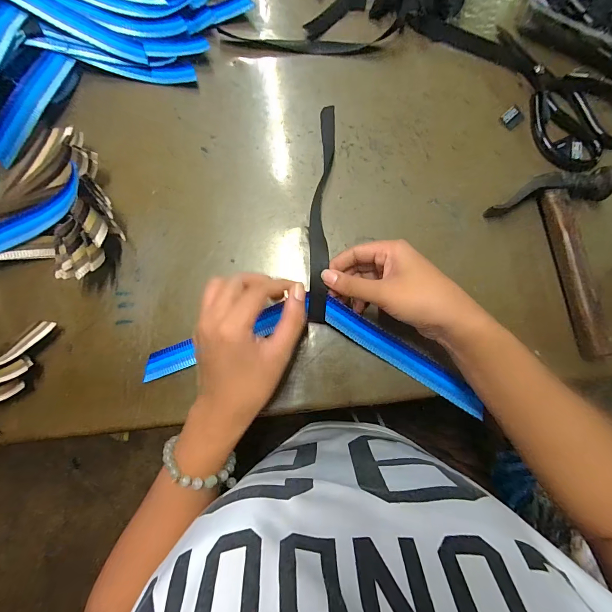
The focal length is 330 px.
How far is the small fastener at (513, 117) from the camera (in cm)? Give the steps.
Edges: (502, 125), (520, 109)
Actual span ≈ 2.6 cm
Span in the image = sqrt((520 - 502)^2 + (125 - 109)^2) = 24 px
Distance from the camera = focal length * actual span / span in the image = 330 * 2.6 / 24 = 35.8 cm
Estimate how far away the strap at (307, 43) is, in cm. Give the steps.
Edges: (220, 39), (401, 29)
Actual span ≈ 20.3 cm
Span in the image = sqrt((401 - 220)^2 + (39 - 29)^2) = 181 px
Distance from the camera = focal length * actual span / span in the image = 330 * 20.3 / 181 = 37.0 cm
